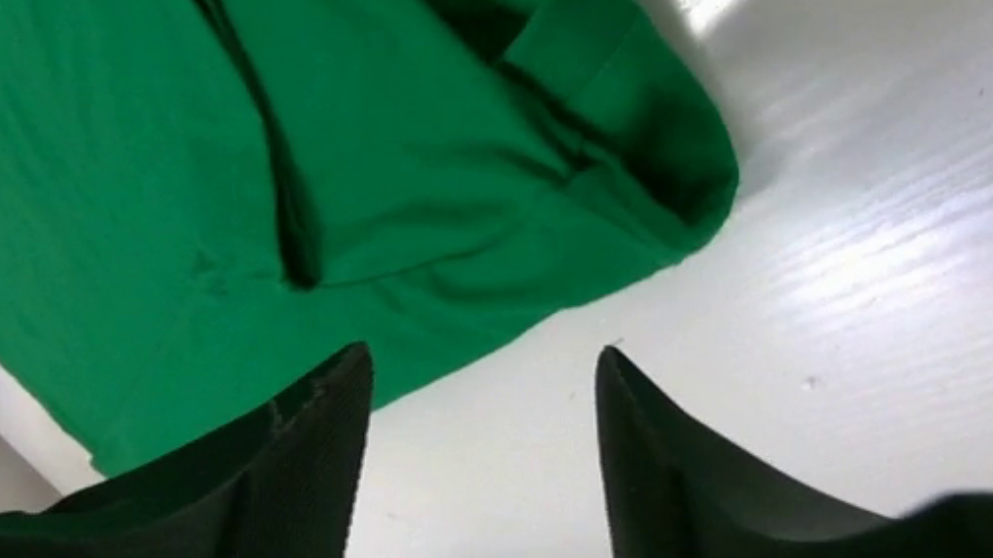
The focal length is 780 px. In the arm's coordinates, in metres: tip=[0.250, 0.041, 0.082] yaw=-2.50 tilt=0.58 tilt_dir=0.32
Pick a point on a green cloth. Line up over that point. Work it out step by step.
Green cloth: pixel (215, 123)
Spot straight below the gripper: (618, 208)
Gap right in the picture ≈ -0.151 m
Gap up in the picture ≈ -0.021 m, after correcting for the viewing angle (in raw pixels, the point is above the landing spot)
Picture right, in the arm's axes = (cos(yaw), sin(yaw)) = (cos(-2.50), sin(-2.50)) = (-0.801, -0.598)
Picture up, in the arm's axes = (-sin(yaw), cos(yaw)) = (0.598, -0.801)
Move = gap right × picture right + gap up × picture up = -0.151 × (-0.801, -0.598) + (-0.021) × (0.598, -0.801) = (0.108, 0.107) m
Target = tip + move = (0.250, 0.041) + (0.108, 0.107) = (0.358, 0.148) m
Distance to move = √(0.108² + 0.107²) = 0.152 m
Already lined up (within 0.02 m)? 0.152 ≥ 0.02, so no
